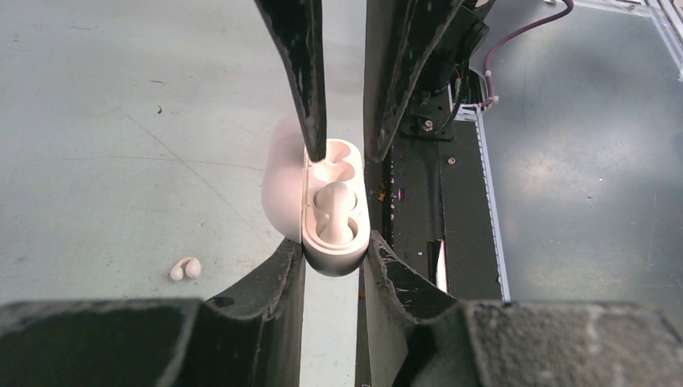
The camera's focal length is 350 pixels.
Find the distance between the surface at [358, 260] and the camera.
0.120 m

Where along the depth axis is the surface at [68, 90], counting from the camera?
0.410 m

How much distance separates the camera from the surface at [425, 367]?
0.057 m

the surface at [101, 172] vs the surface at [621, 207], which is further away
The surface at [621, 207]

depth of the surface at [577, 48]
0.577 m

